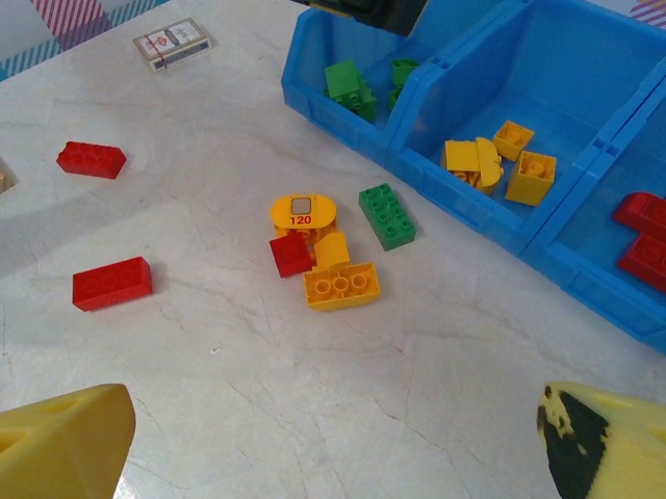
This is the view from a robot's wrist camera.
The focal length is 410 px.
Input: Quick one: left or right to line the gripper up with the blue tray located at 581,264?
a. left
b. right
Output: b
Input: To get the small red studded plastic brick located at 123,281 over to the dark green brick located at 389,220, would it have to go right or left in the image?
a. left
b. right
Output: b
